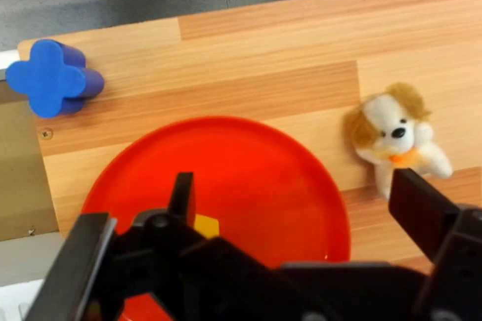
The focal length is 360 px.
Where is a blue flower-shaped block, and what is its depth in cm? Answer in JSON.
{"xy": [53, 78], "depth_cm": 20.3}
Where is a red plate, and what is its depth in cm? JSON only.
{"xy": [266, 190], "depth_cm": 25.6}
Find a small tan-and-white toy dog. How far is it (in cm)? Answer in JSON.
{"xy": [389, 130], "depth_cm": 22.5}
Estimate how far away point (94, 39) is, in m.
0.236
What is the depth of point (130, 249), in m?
0.106
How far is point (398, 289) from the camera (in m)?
0.084
